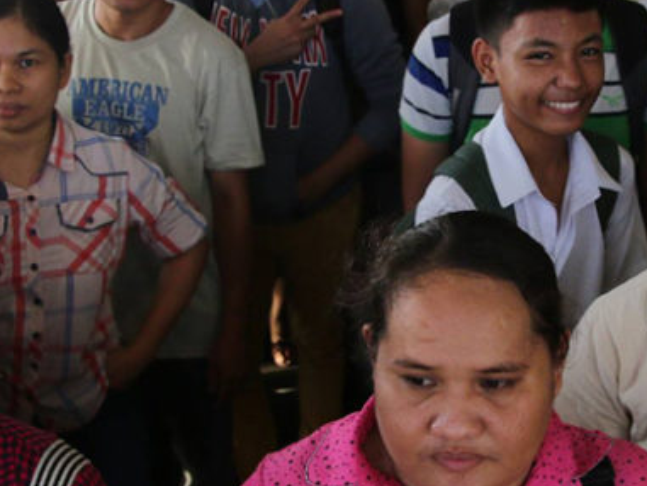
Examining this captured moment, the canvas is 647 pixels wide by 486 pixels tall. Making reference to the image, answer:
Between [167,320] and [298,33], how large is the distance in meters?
0.91

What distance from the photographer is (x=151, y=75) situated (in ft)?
9.02

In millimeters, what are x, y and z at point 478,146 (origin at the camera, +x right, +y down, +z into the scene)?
(310, -192, 2200)

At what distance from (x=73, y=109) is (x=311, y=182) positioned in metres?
0.68

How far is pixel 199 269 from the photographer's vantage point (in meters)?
2.55

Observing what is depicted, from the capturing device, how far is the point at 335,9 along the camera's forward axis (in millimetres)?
3057

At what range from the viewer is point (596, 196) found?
2.18m

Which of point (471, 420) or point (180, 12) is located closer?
point (471, 420)

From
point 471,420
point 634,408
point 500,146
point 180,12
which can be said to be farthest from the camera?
point 180,12

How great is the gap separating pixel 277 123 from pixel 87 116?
556mm

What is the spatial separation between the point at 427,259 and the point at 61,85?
126cm

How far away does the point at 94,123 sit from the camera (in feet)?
9.14

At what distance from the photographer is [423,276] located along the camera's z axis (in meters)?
1.37

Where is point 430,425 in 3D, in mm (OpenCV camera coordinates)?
(129, 216, 1322)

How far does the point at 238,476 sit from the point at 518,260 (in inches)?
77.3

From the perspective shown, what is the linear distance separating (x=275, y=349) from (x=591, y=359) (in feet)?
7.24

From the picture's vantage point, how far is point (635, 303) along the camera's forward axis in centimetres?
179

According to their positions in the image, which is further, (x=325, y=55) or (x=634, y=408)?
(x=325, y=55)

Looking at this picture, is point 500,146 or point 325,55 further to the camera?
point 325,55

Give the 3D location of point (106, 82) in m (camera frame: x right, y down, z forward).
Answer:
(-0.52, -0.39, 2.76)

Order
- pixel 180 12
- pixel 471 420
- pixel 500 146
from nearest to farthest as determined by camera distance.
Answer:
pixel 471 420 < pixel 500 146 < pixel 180 12

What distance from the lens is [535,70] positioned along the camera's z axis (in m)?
2.16

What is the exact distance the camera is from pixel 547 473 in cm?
134
